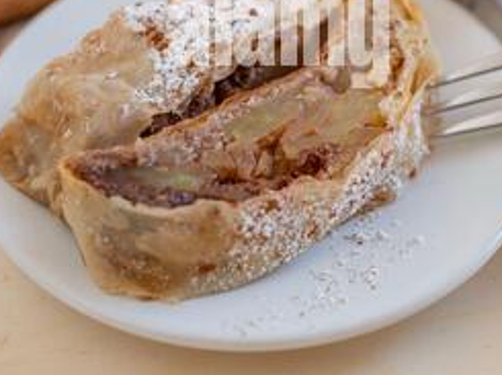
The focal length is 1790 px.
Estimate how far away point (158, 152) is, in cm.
50.7
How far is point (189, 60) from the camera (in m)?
0.535
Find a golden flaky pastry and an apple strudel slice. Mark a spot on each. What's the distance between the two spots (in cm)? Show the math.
Golden flaky pastry: at (226, 126), depth ≈ 52.0 cm
Apple strudel slice: at (162, 54), depth ≈ 53.3 cm
Gap across the image ≈ 2.8 cm
Depth gap = 53.3 - 52.0 = 1.3 cm
Distance = sqrt(gap across the image^2 + depth gap^2) = sqrt(2.8^2 + 1.3^2) = 3.1 cm
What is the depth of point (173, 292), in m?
0.497
